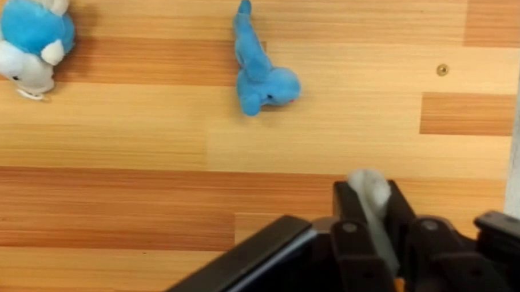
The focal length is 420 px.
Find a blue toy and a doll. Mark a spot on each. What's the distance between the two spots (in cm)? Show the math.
Blue toy: at (256, 67), depth ~ 25.4 cm
Doll: at (368, 181), depth ~ 16.2 cm
Offset in the image plane ~ 8.4 cm
Depth offset = 25.4 - 16.2 = 9.2 cm
Distance = sqrt(offset in the image plane**2 + depth offset**2) = sqrt(8.4**2 + 9.2**2) = 12.5 cm
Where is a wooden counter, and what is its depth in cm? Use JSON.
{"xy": [108, 205], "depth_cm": 32.0}
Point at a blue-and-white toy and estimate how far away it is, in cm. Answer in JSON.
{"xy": [34, 27], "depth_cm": 26.1}
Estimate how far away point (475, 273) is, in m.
0.097
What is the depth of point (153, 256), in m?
0.328
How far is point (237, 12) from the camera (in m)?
0.292
